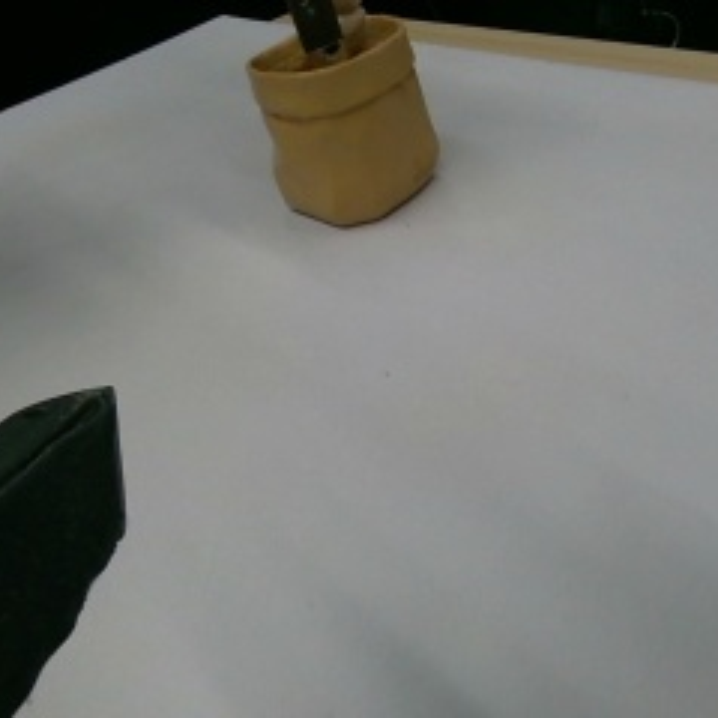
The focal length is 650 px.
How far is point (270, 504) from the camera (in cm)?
20.9
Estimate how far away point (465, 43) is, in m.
0.557
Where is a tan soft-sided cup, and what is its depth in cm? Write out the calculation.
Location: (345, 127)
Edges: (330, 62), (373, 221)
Span in pixels = sqrt((373 - 330)^2 + (221 - 62)^2) = 165 px
Physical span: about 7.6 cm
Distance = focal length * physical span / span in pixels = 650 * 7.6 / 165 = 29.9 cm
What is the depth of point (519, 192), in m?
0.320
